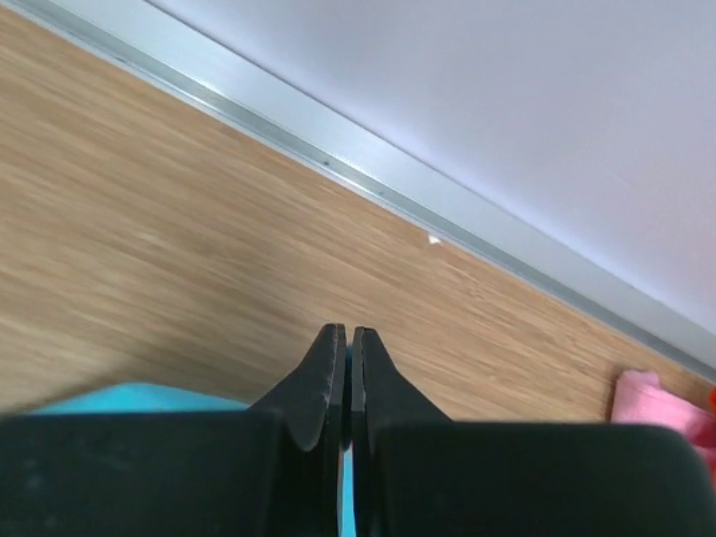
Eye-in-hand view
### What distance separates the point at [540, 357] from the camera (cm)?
27.5

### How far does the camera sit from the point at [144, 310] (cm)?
20.2

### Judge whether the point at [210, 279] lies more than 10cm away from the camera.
Yep

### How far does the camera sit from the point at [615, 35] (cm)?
16.0

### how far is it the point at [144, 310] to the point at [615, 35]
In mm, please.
188

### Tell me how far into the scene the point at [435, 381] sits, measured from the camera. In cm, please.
24.9

